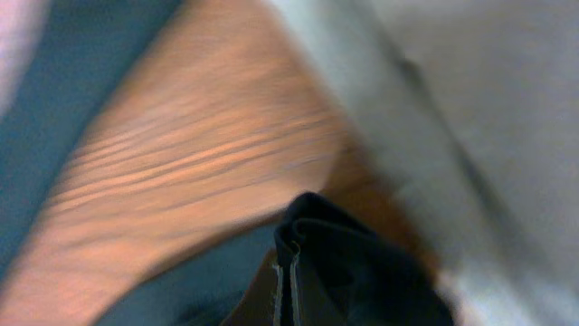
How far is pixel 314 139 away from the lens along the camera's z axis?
0.13 metres

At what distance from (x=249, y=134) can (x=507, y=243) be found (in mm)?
108

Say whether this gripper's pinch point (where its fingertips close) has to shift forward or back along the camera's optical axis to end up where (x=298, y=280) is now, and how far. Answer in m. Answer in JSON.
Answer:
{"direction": "back", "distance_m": 0.024}

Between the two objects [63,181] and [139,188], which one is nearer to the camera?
[139,188]

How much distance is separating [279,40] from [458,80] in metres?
0.07

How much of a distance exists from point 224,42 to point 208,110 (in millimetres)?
34

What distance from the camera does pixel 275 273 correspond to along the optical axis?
0.246 ft

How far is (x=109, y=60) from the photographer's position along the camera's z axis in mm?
172

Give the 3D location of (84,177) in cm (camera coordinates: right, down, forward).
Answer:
(-13.1, 1.0, 18.9)

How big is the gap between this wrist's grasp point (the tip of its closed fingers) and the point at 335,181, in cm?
4.4

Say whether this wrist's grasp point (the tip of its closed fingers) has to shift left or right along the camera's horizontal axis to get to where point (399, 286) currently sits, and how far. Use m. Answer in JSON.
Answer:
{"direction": "right", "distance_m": 0.043}

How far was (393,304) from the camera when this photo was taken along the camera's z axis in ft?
0.37

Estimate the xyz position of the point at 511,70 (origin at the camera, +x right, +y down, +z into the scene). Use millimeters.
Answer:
(75, -31, 97)

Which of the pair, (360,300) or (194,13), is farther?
(194,13)

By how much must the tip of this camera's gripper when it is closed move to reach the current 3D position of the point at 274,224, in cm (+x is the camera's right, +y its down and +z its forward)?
(-0.5, -0.6, 4.0)

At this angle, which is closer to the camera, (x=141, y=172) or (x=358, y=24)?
(x=358, y=24)

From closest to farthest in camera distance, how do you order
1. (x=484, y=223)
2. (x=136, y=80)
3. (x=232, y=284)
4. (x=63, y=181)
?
1. (x=484, y=223)
2. (x=232, y=284)
3. (x=136, y=80)
4. (x=63, y=181)

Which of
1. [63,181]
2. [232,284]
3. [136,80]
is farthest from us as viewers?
[63,181]

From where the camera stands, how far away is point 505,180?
3.87 inches

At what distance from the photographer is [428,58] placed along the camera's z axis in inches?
4.21

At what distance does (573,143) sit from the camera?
91 millimetres

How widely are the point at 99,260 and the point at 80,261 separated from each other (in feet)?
0.07

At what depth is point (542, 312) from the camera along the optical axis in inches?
3.73

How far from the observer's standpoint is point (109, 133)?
17.7 cm

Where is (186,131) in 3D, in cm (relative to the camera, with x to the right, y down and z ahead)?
(-5.2, -1.6, 15.3)

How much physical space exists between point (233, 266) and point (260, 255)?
0.055 feet
